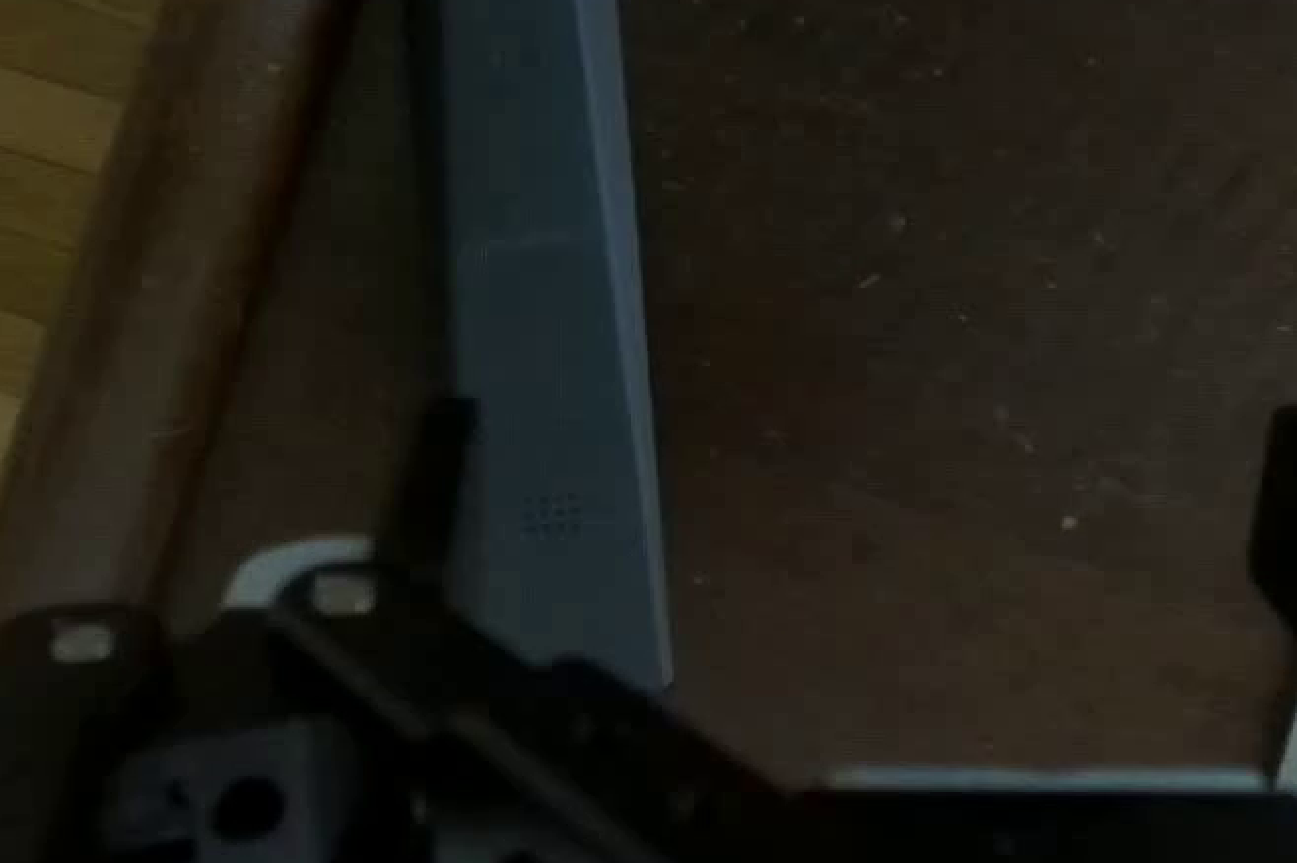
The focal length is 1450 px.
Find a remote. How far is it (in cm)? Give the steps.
Location: (548, 235)
Edge pixels: (446, 291), (639, 276)
Size in pixels = √((639 − 446)² + (291 − 276)²) = 194 px
Physical size ≈ 4.0 cm
Distance from the camera = focal length × physical size / size in pixels = 1450 × 4.0 / 194 = 29.9 cm
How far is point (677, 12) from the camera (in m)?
0.32
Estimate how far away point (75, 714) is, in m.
0.10
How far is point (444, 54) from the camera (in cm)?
29.4
